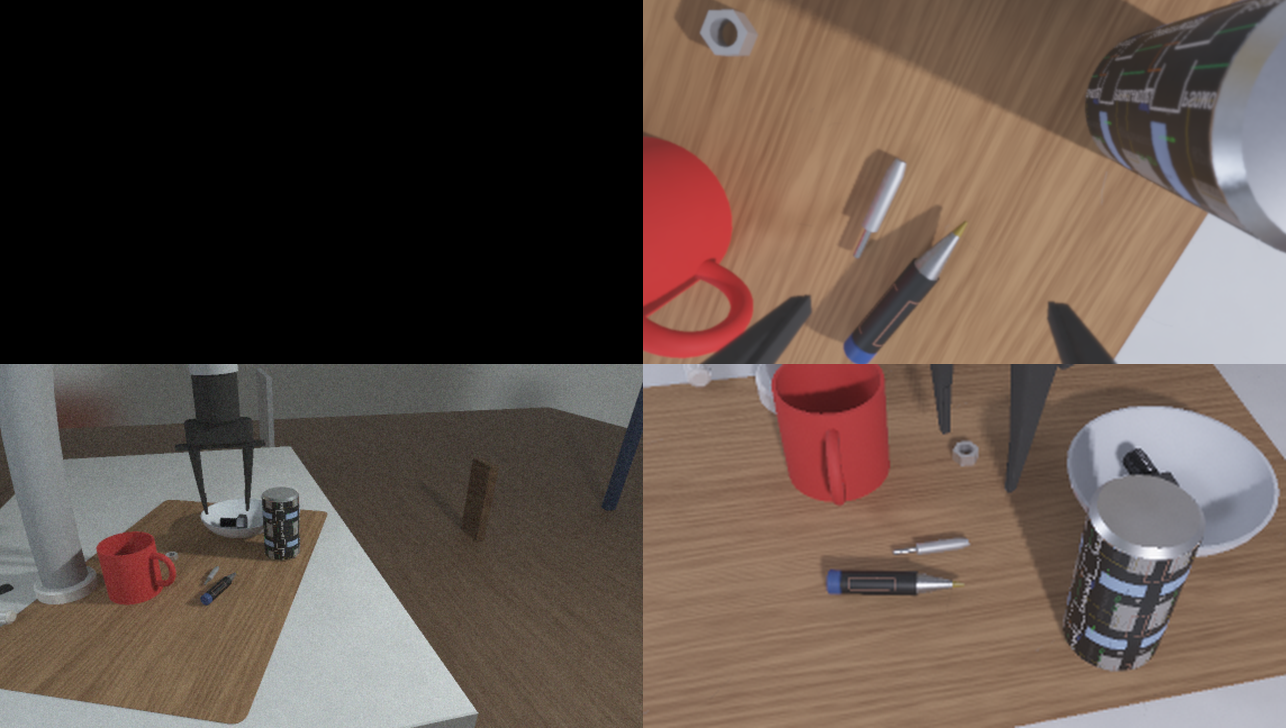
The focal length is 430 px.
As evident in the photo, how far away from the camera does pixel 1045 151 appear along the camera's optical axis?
0.22 m

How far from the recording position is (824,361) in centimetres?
24.5

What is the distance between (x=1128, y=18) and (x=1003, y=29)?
0.06 m

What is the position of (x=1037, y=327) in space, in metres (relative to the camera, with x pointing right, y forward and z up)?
(0.040, 0.237, -0.080)

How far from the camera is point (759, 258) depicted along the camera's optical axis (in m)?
0.23

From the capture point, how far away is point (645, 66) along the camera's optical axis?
21.2cm

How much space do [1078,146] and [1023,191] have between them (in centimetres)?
3.5

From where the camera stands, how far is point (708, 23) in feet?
0.65

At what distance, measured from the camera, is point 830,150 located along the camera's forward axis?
21.9cm

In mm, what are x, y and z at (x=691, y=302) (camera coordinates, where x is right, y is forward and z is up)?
(-152, 239, -67)

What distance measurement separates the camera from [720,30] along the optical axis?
0.21 meters

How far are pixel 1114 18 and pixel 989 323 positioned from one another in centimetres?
16.7

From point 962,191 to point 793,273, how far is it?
10.3cm

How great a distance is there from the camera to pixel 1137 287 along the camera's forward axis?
23.1 cm

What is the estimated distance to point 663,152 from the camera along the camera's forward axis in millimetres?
206

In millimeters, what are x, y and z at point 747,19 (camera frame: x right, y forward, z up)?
(-103, 205, 77)

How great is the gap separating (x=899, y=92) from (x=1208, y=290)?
192 mm
